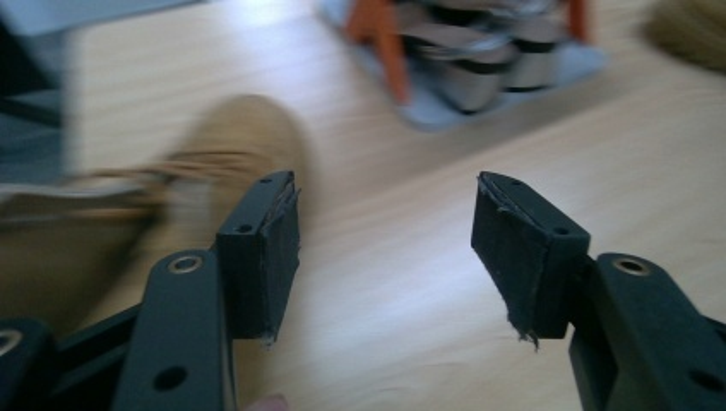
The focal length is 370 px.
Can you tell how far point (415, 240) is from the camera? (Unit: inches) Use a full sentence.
Looking through the camera, point (415, 240) is about 11.0in away.
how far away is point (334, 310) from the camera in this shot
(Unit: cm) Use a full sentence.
Along the camera's viewing axis, point (334, 310) is 24.8cm out.
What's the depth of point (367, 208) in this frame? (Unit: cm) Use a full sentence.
In camera coordinates, point (367, 208) has a depth of 29.6cm.
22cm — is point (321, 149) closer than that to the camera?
No.
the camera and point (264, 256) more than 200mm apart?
No.
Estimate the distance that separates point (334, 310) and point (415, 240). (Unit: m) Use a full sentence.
The actual distance between point (334, 310) and point (415, 240) is close to 0.080m.
